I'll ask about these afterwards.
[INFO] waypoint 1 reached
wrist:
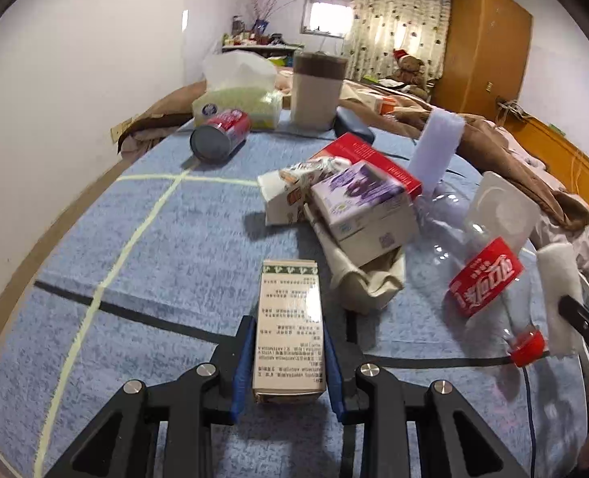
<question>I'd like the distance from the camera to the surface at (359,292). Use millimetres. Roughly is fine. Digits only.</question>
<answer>123</answer>
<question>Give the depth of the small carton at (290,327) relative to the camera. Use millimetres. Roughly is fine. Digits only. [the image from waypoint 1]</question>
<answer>99</answer>
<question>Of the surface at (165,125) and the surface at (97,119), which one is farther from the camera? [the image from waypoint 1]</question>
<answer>surface at (97,119)</answer>
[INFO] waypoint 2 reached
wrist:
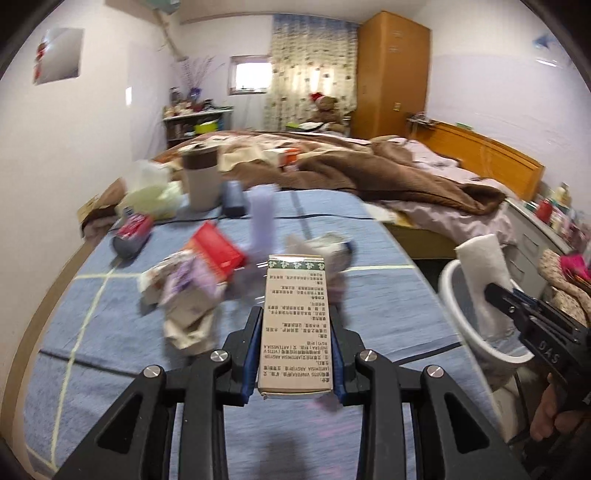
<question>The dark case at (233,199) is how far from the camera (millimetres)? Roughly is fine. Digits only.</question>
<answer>437</answer>
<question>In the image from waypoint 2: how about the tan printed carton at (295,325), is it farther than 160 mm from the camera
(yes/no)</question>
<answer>no</answer>
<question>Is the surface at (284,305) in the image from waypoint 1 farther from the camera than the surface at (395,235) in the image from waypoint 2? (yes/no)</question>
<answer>no</answer>
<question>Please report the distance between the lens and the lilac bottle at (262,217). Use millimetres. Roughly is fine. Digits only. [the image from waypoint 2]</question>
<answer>271</answer>
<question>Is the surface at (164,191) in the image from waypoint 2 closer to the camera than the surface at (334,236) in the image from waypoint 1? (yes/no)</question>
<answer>no</answer>
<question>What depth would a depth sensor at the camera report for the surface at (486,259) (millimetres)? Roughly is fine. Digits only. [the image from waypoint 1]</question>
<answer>127</answer>
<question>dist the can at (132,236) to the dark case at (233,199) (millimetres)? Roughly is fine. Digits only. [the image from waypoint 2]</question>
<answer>212</answer>
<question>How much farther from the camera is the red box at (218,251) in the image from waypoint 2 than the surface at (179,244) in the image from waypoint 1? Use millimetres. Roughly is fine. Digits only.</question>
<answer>112</answer>
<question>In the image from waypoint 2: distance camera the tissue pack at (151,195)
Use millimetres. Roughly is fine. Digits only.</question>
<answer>381</answer>
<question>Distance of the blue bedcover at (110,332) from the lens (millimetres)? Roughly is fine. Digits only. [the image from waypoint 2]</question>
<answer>195</answer>
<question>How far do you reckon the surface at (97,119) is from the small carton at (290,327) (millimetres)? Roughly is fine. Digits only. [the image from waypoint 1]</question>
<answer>1403</answer>
